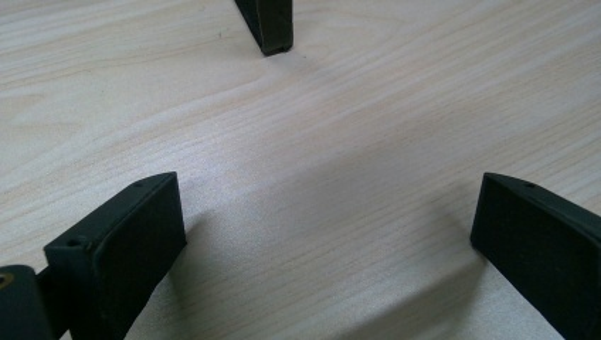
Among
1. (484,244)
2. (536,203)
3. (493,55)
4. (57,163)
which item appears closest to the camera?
(536,203)

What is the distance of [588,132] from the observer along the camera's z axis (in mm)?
140

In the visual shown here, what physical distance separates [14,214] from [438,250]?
0.17 m

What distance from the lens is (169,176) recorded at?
87 mm

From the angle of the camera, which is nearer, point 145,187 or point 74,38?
point 145,187

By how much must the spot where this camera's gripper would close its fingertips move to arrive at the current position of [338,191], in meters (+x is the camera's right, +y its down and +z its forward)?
(0.005, 0.003, 0.013)

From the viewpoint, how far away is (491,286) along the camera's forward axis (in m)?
0.11

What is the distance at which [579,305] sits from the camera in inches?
2.45

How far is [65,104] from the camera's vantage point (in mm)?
145

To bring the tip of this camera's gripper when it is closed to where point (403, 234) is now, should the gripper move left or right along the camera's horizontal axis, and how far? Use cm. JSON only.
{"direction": "right", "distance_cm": 2.9}

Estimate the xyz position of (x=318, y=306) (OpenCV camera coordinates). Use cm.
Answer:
(0.7, 4.8, 10.6)

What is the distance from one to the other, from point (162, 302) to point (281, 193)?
0.190 feet

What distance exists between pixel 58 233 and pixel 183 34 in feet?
0.38

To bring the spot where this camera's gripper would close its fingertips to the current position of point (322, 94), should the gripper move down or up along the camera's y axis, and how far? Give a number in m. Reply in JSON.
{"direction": "up", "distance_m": 0.043}

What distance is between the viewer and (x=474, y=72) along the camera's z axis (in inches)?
6.14

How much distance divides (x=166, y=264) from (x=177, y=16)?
14.9 centimetres

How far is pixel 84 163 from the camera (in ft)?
0.43

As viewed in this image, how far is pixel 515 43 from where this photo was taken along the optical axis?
16.6cm

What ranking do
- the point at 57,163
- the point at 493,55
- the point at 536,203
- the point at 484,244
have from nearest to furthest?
1. the point at 536,203
2. the point at 484,244
3. the point at 57,163
4. the point at 493,55

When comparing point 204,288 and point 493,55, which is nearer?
point 204,288

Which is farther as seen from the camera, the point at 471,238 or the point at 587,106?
the point at 587,106

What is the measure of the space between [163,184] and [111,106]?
0.09 m

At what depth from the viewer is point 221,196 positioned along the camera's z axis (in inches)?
4.91

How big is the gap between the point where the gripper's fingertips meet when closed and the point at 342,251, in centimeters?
2.5

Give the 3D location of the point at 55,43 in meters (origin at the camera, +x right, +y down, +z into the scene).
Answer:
(-0.131, -0.068, 0.164)

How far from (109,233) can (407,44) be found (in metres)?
0.16

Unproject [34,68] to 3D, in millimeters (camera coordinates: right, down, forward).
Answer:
(-135, -52, 156)
